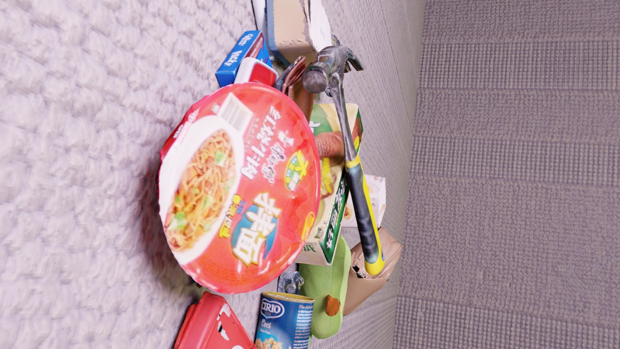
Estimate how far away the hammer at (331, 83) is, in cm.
57.2
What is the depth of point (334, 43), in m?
0.75
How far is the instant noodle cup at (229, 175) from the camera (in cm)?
42.4
